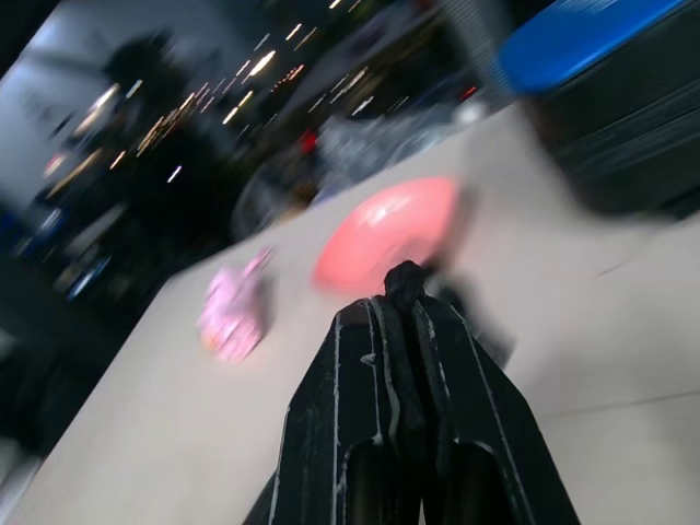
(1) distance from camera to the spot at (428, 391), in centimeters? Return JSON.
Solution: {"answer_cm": 6.8}
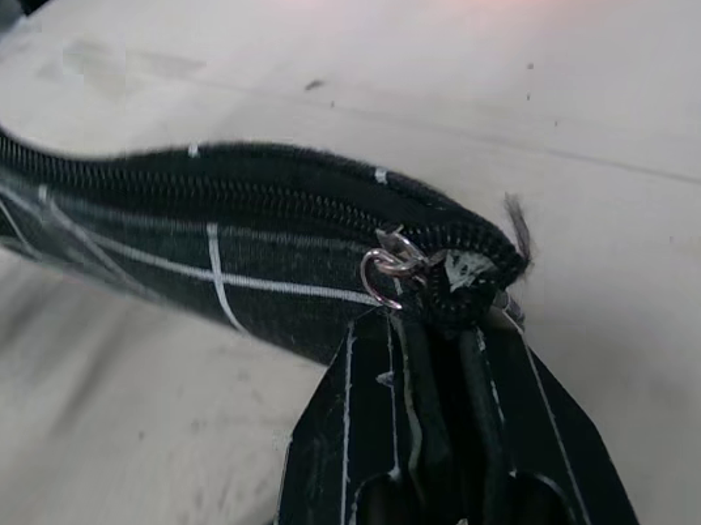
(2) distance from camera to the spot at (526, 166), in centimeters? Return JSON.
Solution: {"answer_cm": 23.1}
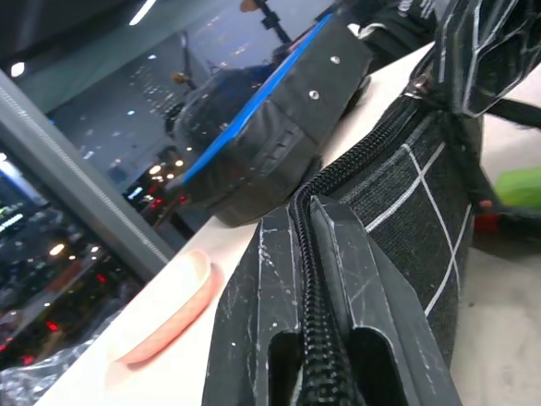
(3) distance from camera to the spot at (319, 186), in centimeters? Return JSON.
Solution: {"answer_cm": 11.1}
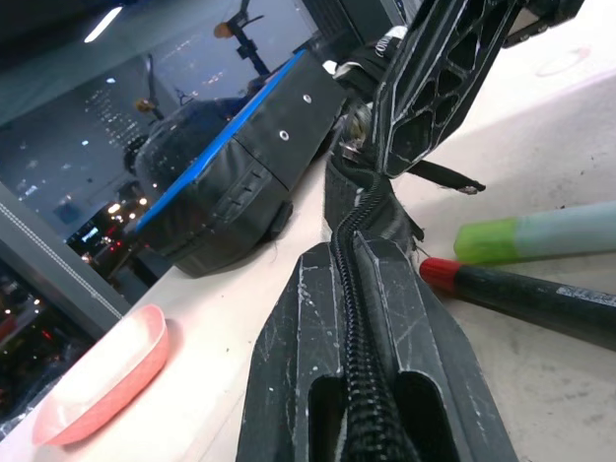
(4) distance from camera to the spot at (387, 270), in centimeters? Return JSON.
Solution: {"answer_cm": 7.4}
